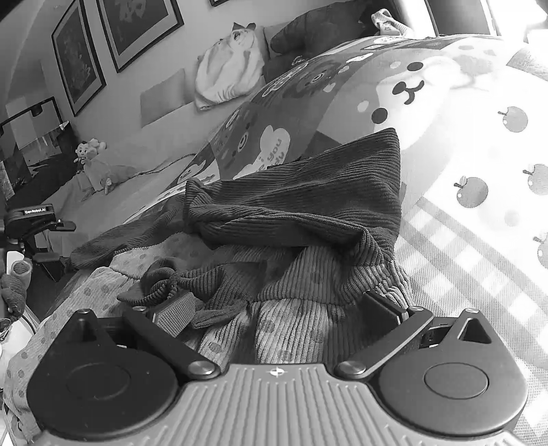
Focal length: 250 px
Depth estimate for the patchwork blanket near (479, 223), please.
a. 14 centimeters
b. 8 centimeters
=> a. 14 centimeters
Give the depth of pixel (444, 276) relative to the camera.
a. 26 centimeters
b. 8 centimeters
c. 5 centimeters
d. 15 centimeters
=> d. 15 centimeters
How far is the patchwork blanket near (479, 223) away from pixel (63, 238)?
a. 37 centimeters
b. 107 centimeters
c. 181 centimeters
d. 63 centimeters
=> c. 181 centimeters
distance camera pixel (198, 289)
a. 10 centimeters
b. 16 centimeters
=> b. 16 centimeters
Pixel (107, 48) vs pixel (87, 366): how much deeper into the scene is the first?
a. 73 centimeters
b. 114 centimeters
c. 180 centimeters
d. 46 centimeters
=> b. 114 centimeters
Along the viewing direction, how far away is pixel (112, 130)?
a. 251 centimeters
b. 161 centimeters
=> b. 161 centimeters
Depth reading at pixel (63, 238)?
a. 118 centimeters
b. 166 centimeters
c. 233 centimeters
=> a. 118 centimeters
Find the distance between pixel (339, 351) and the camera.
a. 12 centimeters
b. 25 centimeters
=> a. 12 centimeters
